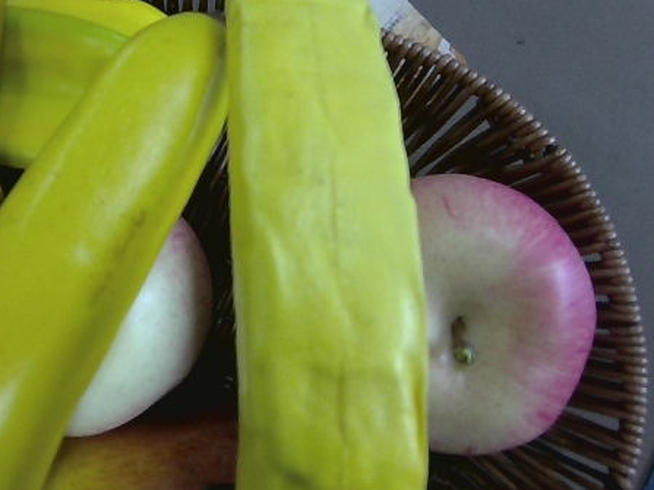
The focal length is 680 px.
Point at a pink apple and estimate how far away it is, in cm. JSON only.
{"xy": [509, 284], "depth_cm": 18.2}
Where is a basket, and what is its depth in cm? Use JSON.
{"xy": [464, 126], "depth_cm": 23.8}
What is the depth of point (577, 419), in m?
0.228
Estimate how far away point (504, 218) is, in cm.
18.7
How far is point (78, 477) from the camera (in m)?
0.216
